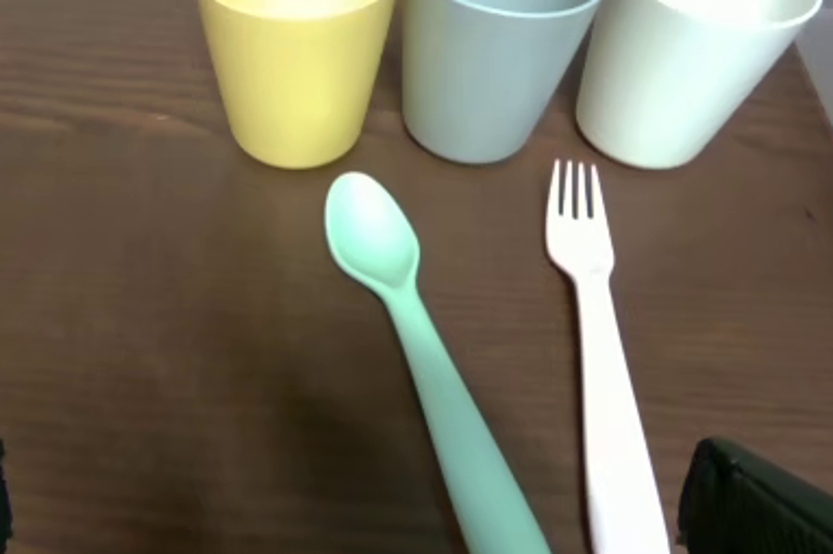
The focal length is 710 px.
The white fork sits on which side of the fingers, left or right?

right

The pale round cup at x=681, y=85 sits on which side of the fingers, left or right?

right

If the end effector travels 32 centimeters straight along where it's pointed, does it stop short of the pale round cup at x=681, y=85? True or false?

false

